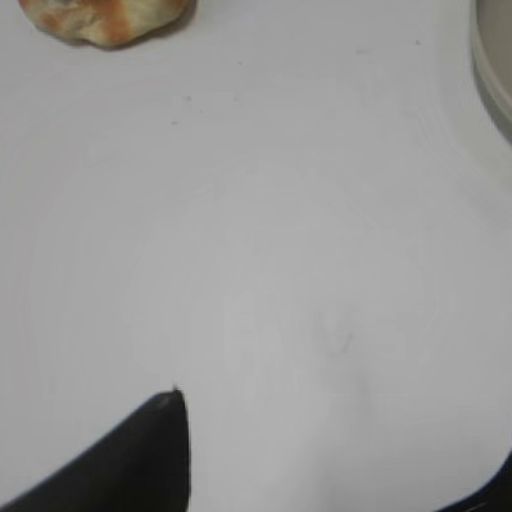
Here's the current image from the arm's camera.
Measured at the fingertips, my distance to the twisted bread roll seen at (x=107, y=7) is 0.346 m.
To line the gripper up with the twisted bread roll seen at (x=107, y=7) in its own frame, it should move 0.139 m to the left and 0.083 m up.
